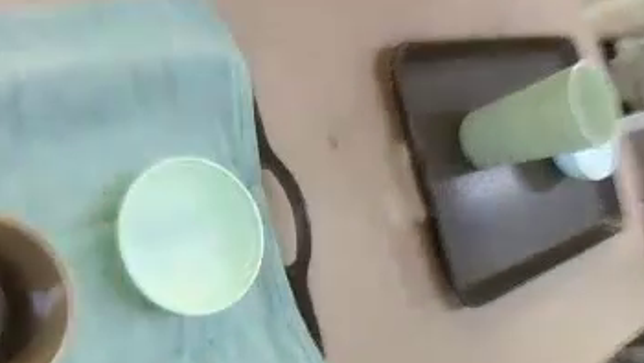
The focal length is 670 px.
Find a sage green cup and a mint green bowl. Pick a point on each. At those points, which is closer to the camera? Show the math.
Sage green cup: pixel (567, 113), depth ≈ 58.6 cm
Mint green bowl: pixel (190, 223), depth ≈ 47.8 cm
Depths: 47.8 < 58.6
Answer: mint green bowl
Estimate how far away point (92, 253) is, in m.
0.483
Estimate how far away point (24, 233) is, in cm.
31.0
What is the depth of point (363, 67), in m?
0.663
